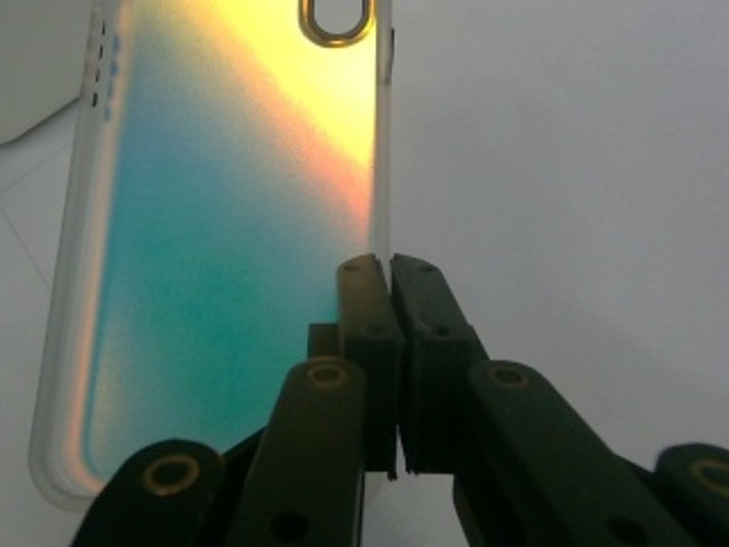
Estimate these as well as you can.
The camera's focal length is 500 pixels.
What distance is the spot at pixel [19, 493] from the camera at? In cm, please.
17.7 centimetres
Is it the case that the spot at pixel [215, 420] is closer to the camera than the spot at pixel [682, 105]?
yep
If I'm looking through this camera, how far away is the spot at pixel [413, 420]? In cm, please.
7.7 centimetres
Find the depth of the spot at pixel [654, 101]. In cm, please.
21.8 centimetres
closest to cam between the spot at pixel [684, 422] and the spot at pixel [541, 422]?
the spot at pixel [541, 422]
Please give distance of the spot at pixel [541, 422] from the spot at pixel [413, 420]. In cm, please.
2.0 centimetres
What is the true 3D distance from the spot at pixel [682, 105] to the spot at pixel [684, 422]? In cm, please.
13.3 centimetres
